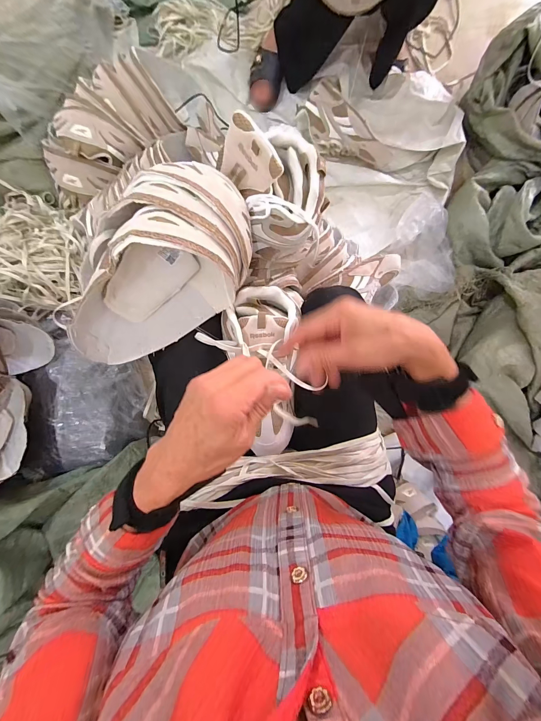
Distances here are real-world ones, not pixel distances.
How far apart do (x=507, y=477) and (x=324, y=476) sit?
0.689 feet

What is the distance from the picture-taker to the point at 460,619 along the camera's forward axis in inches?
6.91

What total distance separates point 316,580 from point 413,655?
0.07 metres

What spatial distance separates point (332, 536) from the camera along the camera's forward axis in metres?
0.24

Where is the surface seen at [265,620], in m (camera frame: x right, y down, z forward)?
(-0.003, 0.171, 0.194)

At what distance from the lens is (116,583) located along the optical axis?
264 mm

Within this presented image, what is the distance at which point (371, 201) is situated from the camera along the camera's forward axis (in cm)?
84.8

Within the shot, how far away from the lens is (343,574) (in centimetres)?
21.0

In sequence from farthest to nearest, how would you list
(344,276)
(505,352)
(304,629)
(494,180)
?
(494,180) > (505,352) > (344,276) > (304,629)

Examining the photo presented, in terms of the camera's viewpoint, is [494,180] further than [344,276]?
Yes

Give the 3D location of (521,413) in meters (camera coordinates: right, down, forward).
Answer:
(0.528, 0.111, 0.620)

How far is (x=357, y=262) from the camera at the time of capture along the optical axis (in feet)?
1.98

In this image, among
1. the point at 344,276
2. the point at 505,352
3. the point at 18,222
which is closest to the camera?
the point at 344,276

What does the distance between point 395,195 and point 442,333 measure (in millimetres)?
423

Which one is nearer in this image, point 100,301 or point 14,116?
point 100,301

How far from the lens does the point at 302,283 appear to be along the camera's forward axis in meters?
0.60

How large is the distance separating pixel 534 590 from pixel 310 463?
0.821 ft

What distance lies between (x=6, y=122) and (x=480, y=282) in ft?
3.94

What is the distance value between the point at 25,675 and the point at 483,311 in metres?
1.00

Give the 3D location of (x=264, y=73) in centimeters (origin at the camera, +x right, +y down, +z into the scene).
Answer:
(-1.6, -80.8, 82.7)

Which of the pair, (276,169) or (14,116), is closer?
(276,169)

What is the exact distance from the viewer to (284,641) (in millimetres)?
184

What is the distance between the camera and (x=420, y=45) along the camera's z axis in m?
0.90
